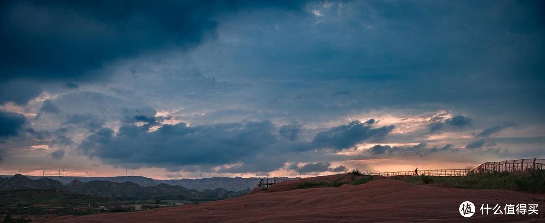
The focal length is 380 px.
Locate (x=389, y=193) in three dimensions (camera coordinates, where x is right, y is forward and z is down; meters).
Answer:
(4.03, 13.19, 2.85)

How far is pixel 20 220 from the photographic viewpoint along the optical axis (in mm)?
36938

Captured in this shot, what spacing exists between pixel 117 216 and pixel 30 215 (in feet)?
143

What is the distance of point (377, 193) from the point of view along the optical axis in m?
13.5

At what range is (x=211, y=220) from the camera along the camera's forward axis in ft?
37.4

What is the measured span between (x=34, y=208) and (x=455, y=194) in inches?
2650

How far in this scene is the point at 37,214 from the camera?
1938 inches

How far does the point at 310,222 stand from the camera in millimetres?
8727

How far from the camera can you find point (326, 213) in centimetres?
966

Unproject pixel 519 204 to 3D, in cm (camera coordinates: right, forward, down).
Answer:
(595, 920, 224)

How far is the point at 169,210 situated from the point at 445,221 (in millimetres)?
12043

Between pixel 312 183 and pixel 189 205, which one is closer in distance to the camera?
pixel 189 205

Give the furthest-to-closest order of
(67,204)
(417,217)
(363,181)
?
1. (67,204)
2. (363,181)
3. (417,217)

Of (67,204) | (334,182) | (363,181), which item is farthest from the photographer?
(67,204)

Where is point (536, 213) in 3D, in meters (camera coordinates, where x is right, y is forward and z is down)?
(5.58, 8.07, 2.16)

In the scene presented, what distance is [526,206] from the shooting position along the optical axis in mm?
8945

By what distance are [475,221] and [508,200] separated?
13.5ft

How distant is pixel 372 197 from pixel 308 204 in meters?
2.31

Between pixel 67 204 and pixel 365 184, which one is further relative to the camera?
pixel 67 204

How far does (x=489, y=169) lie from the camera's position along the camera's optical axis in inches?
1137

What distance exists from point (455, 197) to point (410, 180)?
16442mm

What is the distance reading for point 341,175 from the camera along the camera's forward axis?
46656 mm

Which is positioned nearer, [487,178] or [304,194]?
[304,194]
